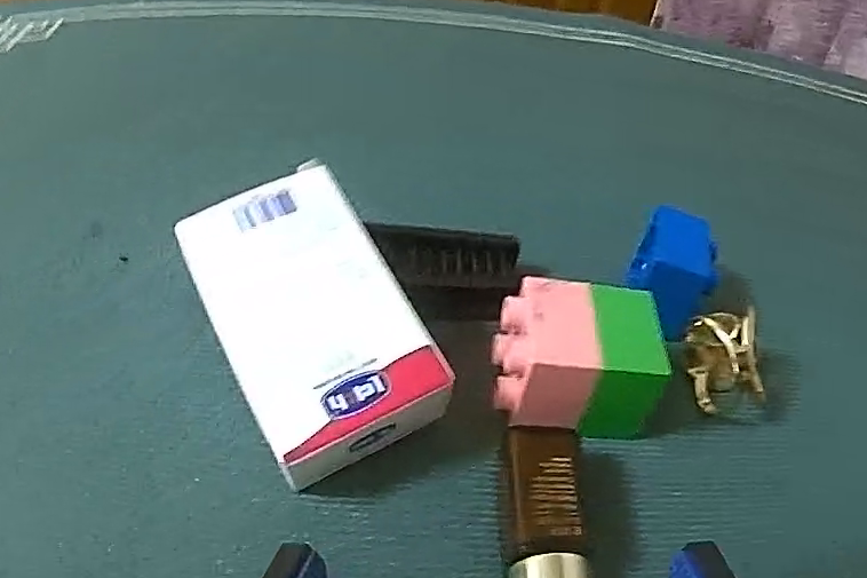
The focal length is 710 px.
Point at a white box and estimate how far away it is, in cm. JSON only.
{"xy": [334, 363], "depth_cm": 16.7}
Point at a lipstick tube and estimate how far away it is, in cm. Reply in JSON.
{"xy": [538, 467], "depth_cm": 17.1}
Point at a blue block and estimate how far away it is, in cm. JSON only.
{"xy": [671, 266], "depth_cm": 21.4}
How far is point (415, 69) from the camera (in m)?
0.346
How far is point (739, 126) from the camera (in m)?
0.376
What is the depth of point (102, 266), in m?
0.215
